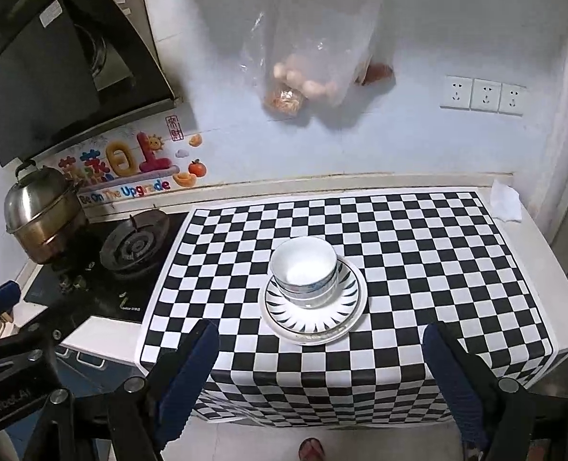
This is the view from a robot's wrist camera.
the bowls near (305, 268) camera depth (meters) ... 0.495
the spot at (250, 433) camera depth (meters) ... 1.023
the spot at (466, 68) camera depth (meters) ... 0.534
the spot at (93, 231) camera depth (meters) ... 0.938
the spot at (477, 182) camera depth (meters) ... 0.730
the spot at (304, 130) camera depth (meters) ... 0.736
